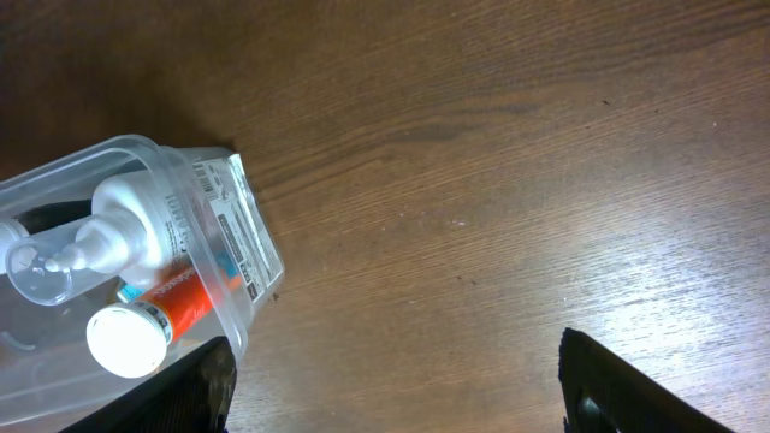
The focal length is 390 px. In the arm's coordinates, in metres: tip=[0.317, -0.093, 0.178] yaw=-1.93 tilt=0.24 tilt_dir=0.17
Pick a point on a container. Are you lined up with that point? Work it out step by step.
Container: pixel (54, 379)
Where the gripper would land: (415, 205)
Error right in the image ≈ -0.335 m
Error up in the image ≈ -0.180 m
Image right, in the arm's axes = (cos(yaw), sin(yaw)) = (cos(-1.93), sin(-1.93)) = (-0.352, -0.936)
Image up, in the arm's axes = (-sin(yaw), cos(yaw)) = (0.936, -0.352)
Move = error right * image right + error up * image up = -0.335 * (-0.352, -0.936) + (-0.180) * (0.936, -0.352) = (-0.051, 0.377) m
New position = tip + move = (0.317, -0.093) + (-0.051, 0.377) = (0.266, 0.284) m
Distance to move = sqrt((-0.051)^2 + 0.377^2) = 0.380 m
Lined up (within 0.02 m)? 0.380 >= 0.02, so no
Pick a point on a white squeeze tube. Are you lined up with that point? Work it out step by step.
White squeeze tube: pixel (124, 242)
Where the gripper would land: (415, 205)
Error right in the image ≈ -0.134 m
Error up in the image ≈ 0.000 m
Image right, in the arm's axes = (cos(yaw), sin(yaw)) = (cos(-1.93), sin(-1.93)) = (-0.352, -0.936)
Image up, in the arm's axes = (-sin(yaw), cos(yaw)) = (0.936, -0.352)
Move = error right * image right + error up * image up = -0.134 * (-0.352, -0.936) + 0.000 * (0.936, -0.352) = (0.047, 0.125) m
New position = tip + move = (0.317, -0.093) + (0.047, 0.125) = (0.364, 0.032) m
Distance to move = sqrt(0.047^2 + 0.125^2) = 0.134 m
Lined up (within 0.02 m)? 0.134 >= 0.02, so no
